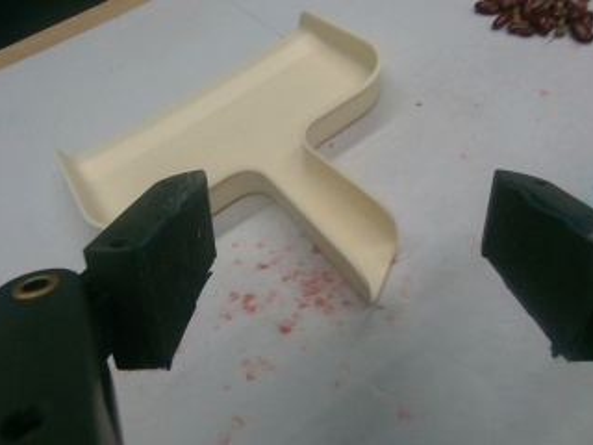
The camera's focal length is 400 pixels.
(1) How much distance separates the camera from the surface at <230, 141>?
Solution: approximately 229 mm
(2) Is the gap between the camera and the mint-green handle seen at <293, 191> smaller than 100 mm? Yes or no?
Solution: not in the image
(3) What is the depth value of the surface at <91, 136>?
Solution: approximately 261 mm
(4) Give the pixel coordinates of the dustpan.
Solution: <241, 139>
